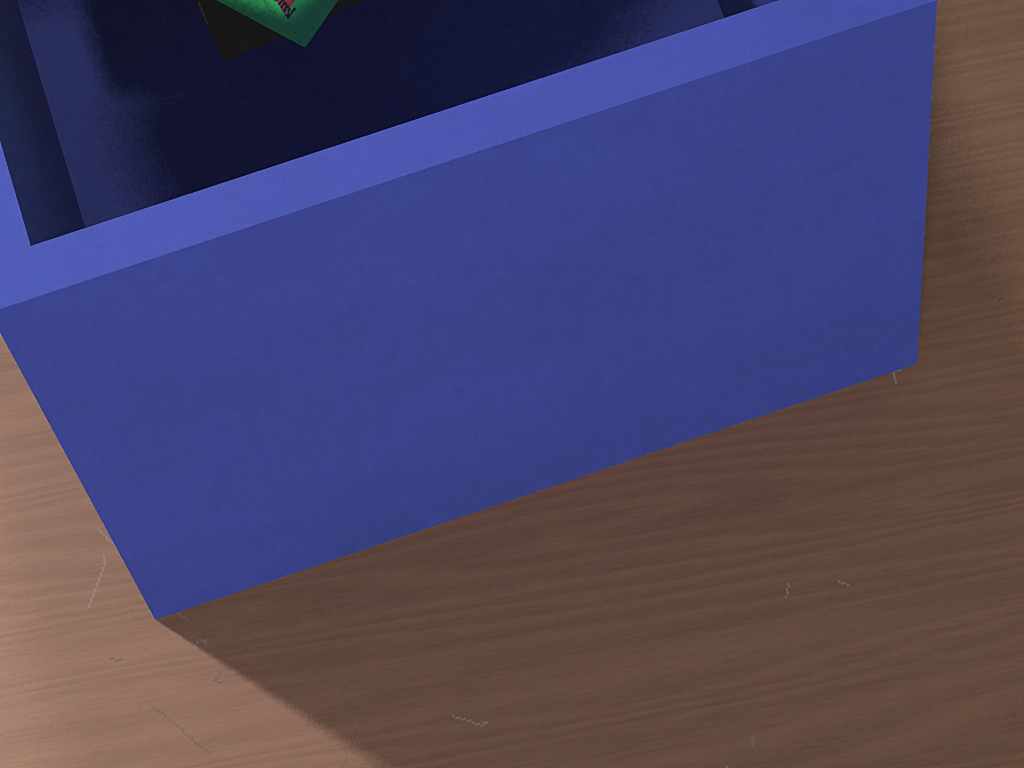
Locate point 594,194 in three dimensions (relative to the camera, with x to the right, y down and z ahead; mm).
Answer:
(17, -40, 663)

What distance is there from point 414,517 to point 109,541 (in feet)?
0.257

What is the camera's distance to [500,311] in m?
0.696

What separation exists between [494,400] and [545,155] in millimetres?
104

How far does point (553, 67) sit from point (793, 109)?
184 mm

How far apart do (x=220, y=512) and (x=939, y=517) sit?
6.92 inches

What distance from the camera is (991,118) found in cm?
81.9

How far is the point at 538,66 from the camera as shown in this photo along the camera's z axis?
83.4 cm

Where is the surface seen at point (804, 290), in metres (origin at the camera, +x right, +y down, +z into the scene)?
(0.068, -0.022, 0.734)

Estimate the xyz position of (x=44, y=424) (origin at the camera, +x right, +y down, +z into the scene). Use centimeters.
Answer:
(-11.9, 1.0, 80.6)

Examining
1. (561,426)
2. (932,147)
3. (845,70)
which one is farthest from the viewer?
(932,147)

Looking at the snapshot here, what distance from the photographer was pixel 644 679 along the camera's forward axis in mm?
762

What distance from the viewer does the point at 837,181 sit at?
69.2cm

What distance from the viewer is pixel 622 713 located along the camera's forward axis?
29.87 inches

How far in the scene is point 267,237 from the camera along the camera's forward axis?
2.087ft

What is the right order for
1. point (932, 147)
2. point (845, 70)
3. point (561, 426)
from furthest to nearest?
point (932, 147) → point (561, 426) → point (845, 70)

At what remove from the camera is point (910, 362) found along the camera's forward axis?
78.9 centimetres

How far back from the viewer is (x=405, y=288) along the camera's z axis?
2.207 ft

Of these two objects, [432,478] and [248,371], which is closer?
[248,371]

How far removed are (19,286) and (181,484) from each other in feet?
0.338

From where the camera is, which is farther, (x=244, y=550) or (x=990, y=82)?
(x=990, y=82)

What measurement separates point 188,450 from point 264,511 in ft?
0.147

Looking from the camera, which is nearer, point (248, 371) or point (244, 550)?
point (248, 371)
